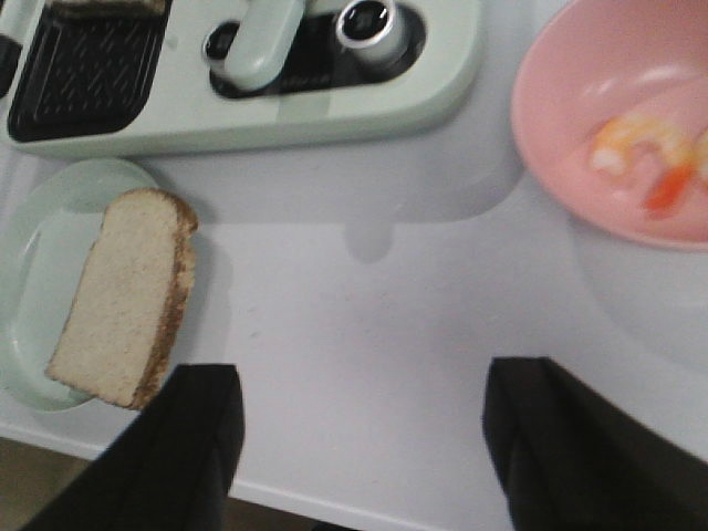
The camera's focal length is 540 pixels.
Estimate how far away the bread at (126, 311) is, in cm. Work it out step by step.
True span ≈ 13.1 cm
Edges: (96, 395), (170, 194)
Apparent span = √((170 − 96)² + (395 − 194)²) = 214 px
Distance from the camera = focal length × true span / apparent span = 540 × 13.1 / 214 = 33.1 cm
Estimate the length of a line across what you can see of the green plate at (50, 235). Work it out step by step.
True span ≈ 18.0 cm
Edges: (18, 400), (94, 159)
Apparent span = √((94 − 18)² + (400 − 159)²) = 253 px
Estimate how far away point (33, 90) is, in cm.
41.1
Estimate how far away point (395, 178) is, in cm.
33.5
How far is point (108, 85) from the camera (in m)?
0.380
